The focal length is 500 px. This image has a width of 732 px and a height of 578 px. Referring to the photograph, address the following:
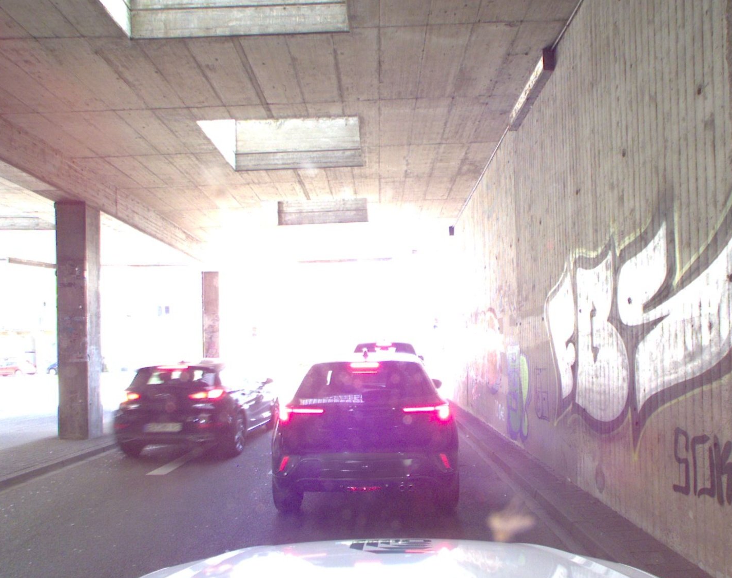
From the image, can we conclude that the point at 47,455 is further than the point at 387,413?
Yes

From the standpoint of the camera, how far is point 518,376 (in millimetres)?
7250

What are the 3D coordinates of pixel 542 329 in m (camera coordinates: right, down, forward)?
(2.27, 0.53, 6.23)

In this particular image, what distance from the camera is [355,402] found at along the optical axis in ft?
13.5

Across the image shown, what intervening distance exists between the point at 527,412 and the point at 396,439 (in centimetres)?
324

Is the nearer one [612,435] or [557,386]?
[612,435]

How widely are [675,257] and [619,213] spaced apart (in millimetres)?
966

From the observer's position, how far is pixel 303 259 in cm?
1766

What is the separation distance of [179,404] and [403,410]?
3.84 meters

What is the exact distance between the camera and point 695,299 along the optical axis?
10.4 ft

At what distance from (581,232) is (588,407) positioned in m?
1.74

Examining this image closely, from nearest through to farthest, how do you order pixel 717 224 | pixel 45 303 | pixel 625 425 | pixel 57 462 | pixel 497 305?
pixel 717 224, pixel 625 425, pixel 57 462, pixel 497 305, pixel 45 303

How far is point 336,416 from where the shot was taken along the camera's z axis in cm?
442

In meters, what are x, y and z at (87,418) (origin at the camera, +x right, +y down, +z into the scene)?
(-4.74, 2.22, 8.49)

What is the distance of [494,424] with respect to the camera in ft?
29.4

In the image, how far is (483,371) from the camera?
9.91 m

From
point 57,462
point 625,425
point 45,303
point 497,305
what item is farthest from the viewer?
point 45,303

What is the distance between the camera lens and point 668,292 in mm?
3456

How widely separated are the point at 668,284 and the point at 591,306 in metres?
1.35

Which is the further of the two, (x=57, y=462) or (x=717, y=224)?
(x=57, y=462)

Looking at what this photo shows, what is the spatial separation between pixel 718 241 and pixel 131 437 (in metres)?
6.74

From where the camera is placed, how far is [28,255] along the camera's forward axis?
54.9ft

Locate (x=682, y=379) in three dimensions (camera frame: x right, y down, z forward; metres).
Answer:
(2.17, 0.61, 3.26)
